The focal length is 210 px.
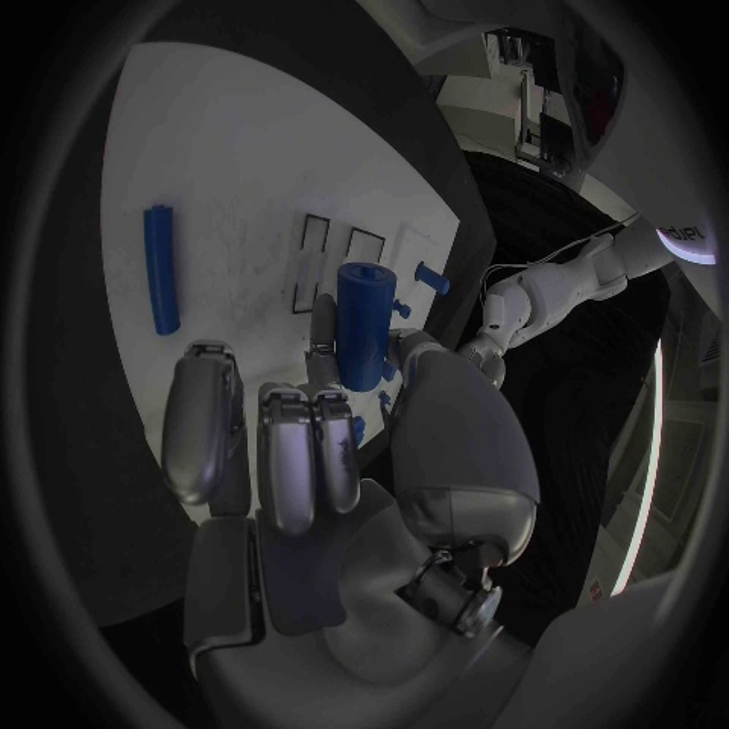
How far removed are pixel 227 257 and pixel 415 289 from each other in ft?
0.764

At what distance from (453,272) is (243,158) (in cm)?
38.9

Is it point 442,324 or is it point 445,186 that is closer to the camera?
point 445,186

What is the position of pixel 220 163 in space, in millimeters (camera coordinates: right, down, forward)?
(-72, -84, 72)

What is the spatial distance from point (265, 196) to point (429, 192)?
0.191 m

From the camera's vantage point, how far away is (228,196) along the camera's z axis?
0.084 meters

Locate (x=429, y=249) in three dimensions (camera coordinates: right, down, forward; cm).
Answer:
(9.3, -12.1, 24.8)

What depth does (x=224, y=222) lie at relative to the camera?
0.089 meters

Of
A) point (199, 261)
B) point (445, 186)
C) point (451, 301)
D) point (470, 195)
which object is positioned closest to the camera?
point (199, 261)

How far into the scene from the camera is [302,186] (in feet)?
0.364

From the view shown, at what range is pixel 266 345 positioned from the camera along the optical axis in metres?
0.149

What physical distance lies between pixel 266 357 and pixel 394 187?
0.167 metres

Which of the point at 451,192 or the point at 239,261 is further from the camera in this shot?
the point at 451,192

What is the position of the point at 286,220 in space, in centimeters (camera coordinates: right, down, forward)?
(-4.7, -7.4, 11.5)

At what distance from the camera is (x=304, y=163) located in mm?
104

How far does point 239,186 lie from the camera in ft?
0.279

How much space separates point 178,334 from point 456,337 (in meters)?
0.717

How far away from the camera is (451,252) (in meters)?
0.322

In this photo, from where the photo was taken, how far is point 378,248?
0.535ft

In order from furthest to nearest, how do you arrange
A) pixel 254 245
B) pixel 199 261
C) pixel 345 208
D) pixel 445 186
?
1. pixel 445 186
2. pixel 345 208
3. pixel 254 245
4. pixel 199 261

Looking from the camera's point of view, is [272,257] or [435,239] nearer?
[272,257]

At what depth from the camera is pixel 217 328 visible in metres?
0.113

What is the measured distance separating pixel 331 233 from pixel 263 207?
5.0cm
